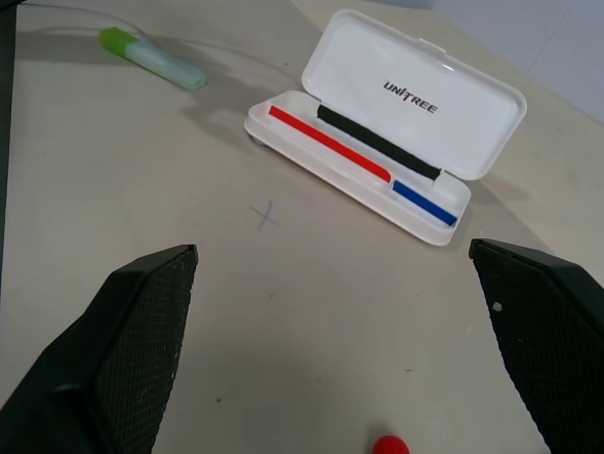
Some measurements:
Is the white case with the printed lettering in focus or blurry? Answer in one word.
Focused
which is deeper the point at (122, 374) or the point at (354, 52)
point at (354, 52)
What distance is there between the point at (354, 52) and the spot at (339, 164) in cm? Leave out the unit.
9.9
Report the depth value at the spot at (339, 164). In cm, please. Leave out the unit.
32.9
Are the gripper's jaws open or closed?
The gripper is open, with its two dark jaws wide apart.
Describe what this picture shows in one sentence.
Two dark gripper jaws reach over a pale surface holding an open white case with red, black and blue strips, a green-capped object and a small red round object.
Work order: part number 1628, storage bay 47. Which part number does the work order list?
The work order lists part number 1628.
